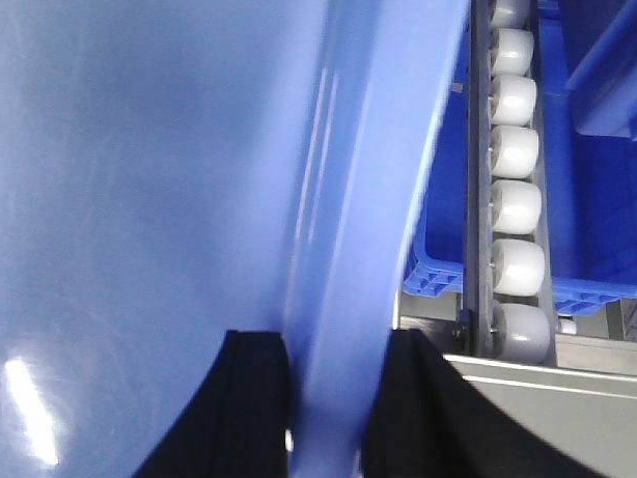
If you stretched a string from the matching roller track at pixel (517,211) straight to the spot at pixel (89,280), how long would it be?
8.1 inches

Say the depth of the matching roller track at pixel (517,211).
10.6 inches

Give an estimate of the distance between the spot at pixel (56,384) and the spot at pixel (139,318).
1.3 inches

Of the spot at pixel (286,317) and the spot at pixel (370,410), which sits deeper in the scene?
The spot at pixel (286,317)

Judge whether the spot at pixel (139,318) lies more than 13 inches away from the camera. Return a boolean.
False

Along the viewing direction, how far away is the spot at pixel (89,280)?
6.6 inches

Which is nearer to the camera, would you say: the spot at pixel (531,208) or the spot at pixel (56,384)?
The spot at pixel (56,384)

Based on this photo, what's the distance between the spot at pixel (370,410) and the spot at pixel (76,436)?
4.9 inches

